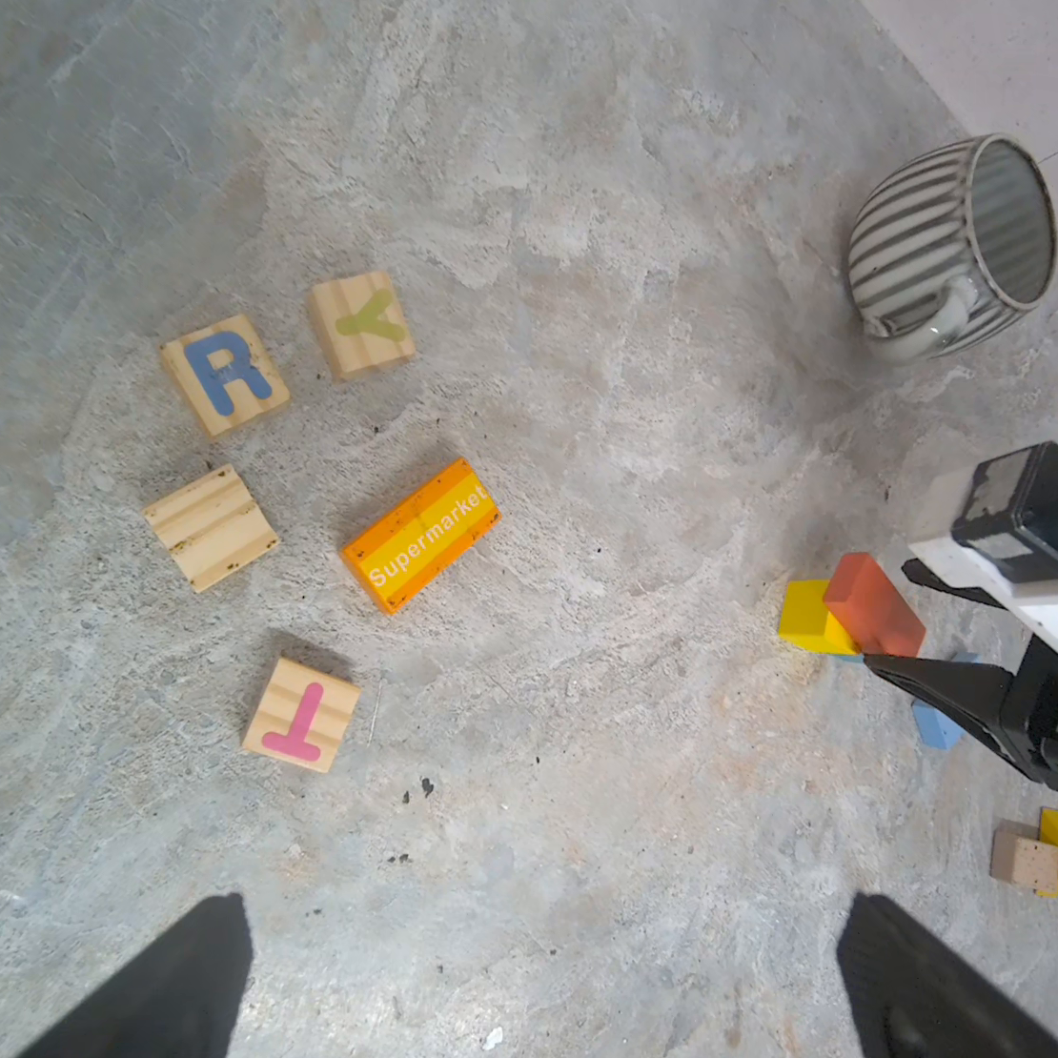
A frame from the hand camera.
- How far off is the plain grooved block at 207,521 from the yellow cube at 810,629 (cm)? Tell me briefly.
- 27.9 cm or so.
- The grey ribbed mug at 950,255 — how wide is it in reality (cm)? Tell me briefly.
- The grey ribbed mug at 950,255: about 11.5 cm.
- Give the depth of the grey ribbed mug at 950,255 relative to the camera. I need it in cm. Tell me briefly.
- The depth is 32.5 cm.
